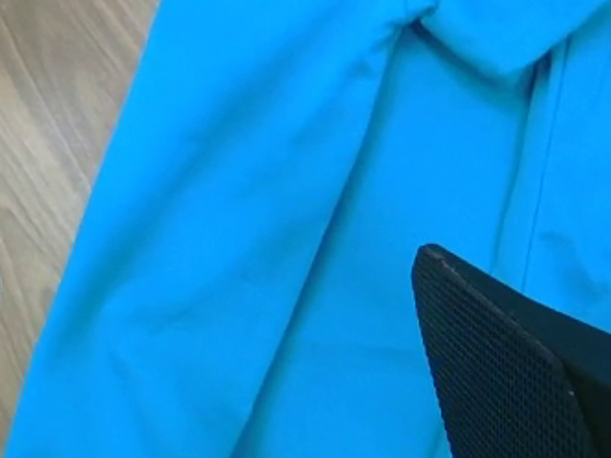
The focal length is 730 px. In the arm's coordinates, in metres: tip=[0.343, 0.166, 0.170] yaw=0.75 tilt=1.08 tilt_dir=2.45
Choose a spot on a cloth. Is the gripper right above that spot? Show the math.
Cloth: pixel (464, 17)
Going straight down, the gripper lands at: (297, 285)
Error right in the picture ≈ 0.072 m
Error up in the picture ≈ 0.107 m
Picture right, in the arm's axes = (cos(yaw), sin(yaw)) = (cos(0.75), sin(0.75)) = (0.732, 0.682)
Picture up, in the arm's axes = (-sin(yaw), cos(yaw)) = (-0.682, 0.732)
Move = error right × picture right + error up × picture up = 0.072 × (0.732, 0.682) + 0.107 × (-0.682, 0.732) = (-0.020, 0.127) m
Target = tip + move = (0.343, 0.166) + (-0.020, 0.127) = (0.323, 0.293) m
Distance to move = √((-0.020)² + 0.127²) = 0.129 m
Lined up (within 0.02 m)? 0.129 ≥ 0.02, so no
